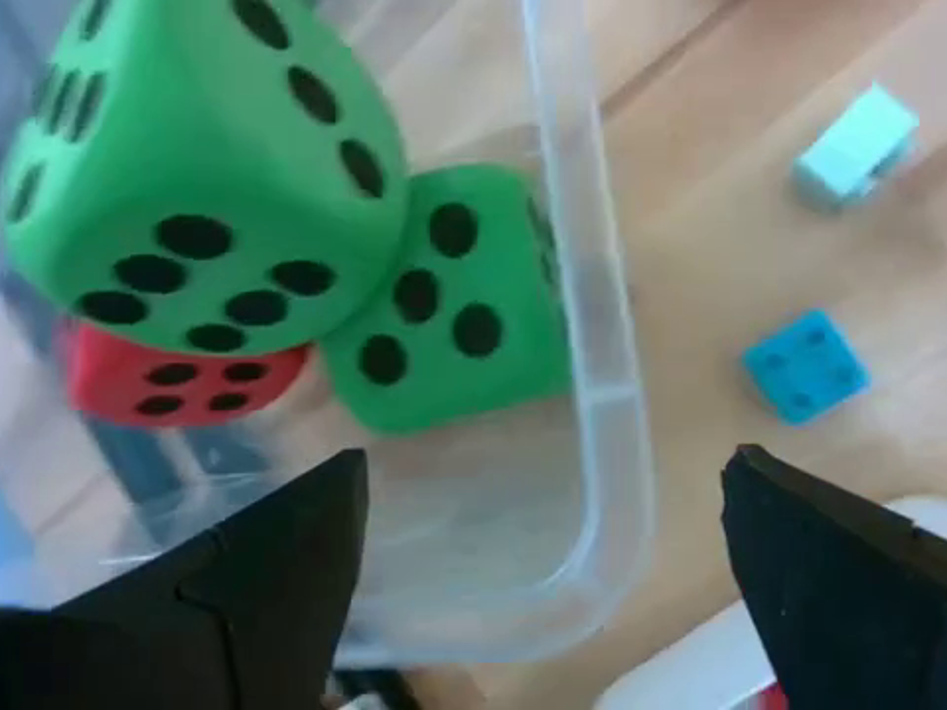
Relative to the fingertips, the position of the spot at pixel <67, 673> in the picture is lower.
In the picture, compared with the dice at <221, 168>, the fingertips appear lower.
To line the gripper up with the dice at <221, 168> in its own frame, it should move 6.6 centimeters left and 4.8 centimeters up.
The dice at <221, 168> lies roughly 9.3 centimeters from the fingertips.
